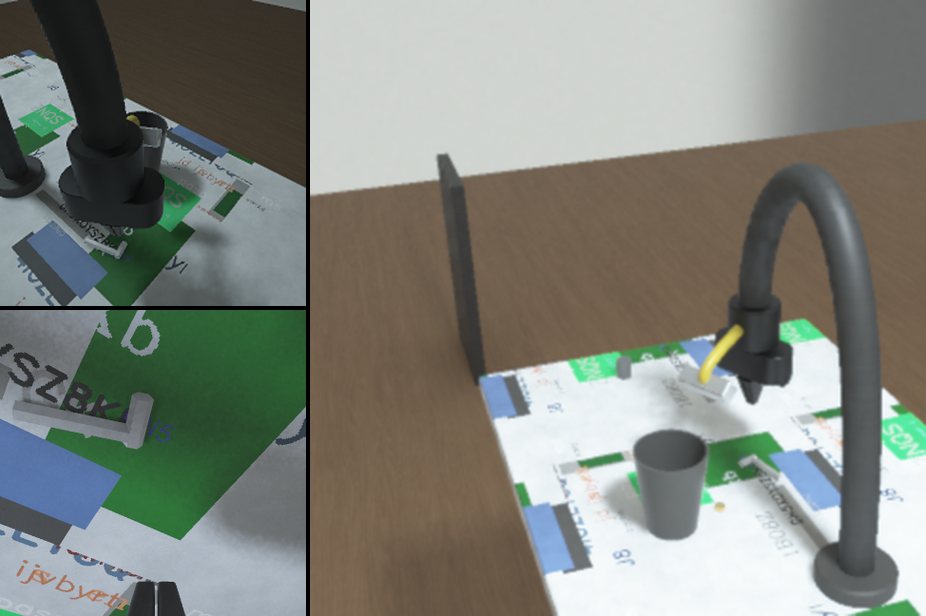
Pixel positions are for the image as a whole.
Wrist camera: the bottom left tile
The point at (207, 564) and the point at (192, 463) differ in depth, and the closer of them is the point at (192, 463).
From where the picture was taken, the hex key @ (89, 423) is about 15.2cm away.
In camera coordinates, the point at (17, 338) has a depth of 13.9cm.
